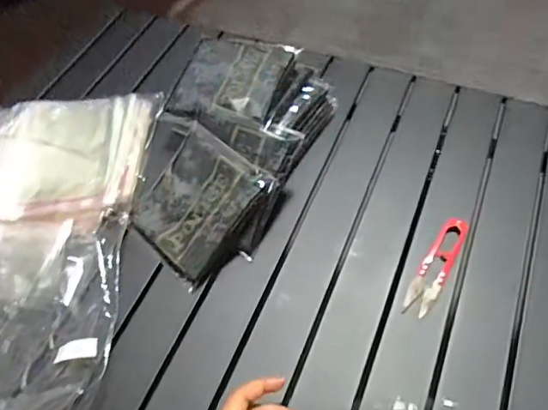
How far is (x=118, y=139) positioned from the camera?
23.21 inches

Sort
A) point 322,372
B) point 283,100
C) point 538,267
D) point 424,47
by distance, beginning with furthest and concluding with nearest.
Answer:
1. point 424,47
2. point 283,100
3. point 538,267
4. point 322,372

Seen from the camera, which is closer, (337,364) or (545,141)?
(337,364)

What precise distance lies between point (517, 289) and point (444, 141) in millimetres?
197

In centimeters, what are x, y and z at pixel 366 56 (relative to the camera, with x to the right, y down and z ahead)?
(25.8, -41.7, 135.1)

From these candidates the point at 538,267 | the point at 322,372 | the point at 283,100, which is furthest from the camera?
the point at 283,100

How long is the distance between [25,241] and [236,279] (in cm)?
23.2

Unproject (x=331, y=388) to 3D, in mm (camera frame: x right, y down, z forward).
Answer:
(52, 166, 435)

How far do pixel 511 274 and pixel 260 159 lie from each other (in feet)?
0.92

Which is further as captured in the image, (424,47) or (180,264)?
(424,47)

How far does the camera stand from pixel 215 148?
0.52 metres

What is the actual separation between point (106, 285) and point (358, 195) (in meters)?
0.28

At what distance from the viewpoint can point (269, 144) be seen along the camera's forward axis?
0.51 metres

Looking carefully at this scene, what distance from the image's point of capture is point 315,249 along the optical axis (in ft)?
1.68

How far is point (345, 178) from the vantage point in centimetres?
56.3

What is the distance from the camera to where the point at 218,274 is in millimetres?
500

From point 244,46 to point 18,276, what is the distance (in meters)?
0.37

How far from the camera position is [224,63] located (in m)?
0.59

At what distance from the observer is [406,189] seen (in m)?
0.55

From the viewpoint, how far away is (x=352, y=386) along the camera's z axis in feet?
1.43

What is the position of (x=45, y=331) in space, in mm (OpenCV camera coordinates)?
(-223, 124, 473)

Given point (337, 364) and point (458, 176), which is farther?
point (458, 176)
